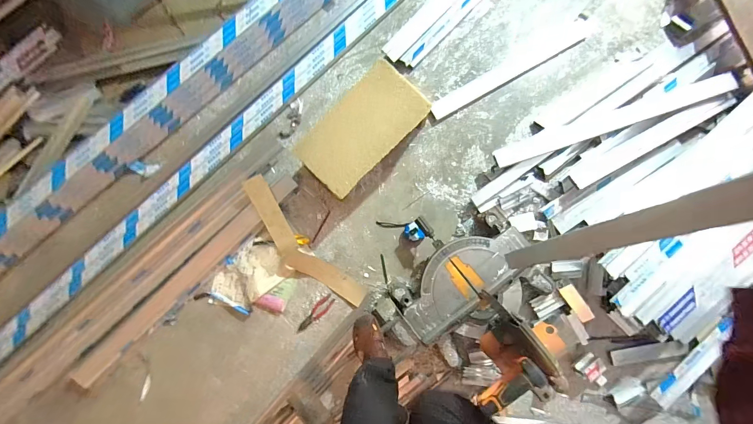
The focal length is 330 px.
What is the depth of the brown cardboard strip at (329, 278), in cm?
123.8
